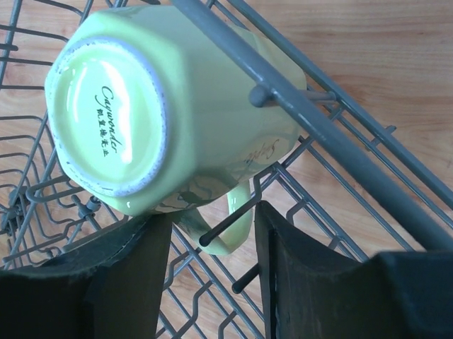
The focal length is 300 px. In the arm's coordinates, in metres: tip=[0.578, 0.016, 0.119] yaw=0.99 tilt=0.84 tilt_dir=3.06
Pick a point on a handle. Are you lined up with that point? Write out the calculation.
Handle: pixel (228, 246)
Spot straight below the gripper: (268, 177)
Error right in the image ≈ 0.005 m (measured parallel to the ground, though from here the point appears left of the landing spot)
Error up in the image ≈ -0.024 m
Image right, in the arm's axes = (cos(yaw), sin(yaw)) = (cos(0.99), sin(0.99)) = (0.549, 0.836)
Image up, in the arm's axes = (-sin(yaw), cos(yaw)) = (-0.836, 0.549)
Move = error right * image right + error up * image up = 0.005 * (0.549, 0.836) + (-0.024) * (-0.836, 0.549) = (0.023, -0.009) m
Goal = tip + move = (0.578, 0.016) + (0.023, -0.009) = (0.601, 0.007) m
Length of the move = sqrt(0.023^2 + (-0.009)^2) = 0.025 m
Lined up (within 0.02 m)? 0.025 >= 0.02, so no
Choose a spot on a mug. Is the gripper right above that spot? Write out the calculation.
Mug: pixel (166, 140)
Spot straight below the gripper: (268, 177)
Error right in the image ≈ 0.022 m (measured parallel to the ground, though from here the point appears left of the landing spot)
Error up in the image ≈ 0.036 m
Image right, in the arm's axes = (cos(yaw), sin(yaw)) = (cos(0.99), sin(0.99)) = (0.549, 0.836)
Image up, in the arm's axes = (-sin(yaw), cos(yaw)) = (-0.836, 0.549)
Move = error right * image right + error up * image up = 0.022 * (0.549, 0.836) + 0.036 * (-0.836, 0.549) = (-0.018, 0.038) m
Goal = tip + move = (0.578, 0.016) + (-0.018, 0.038) = (0.560, 0.054) m
Length of the move = sqrt((-0.018)^2 + 0.038^2) = 0.042 m
Lined up (within 0.02 m)? 0.042 >= 0.02, so no
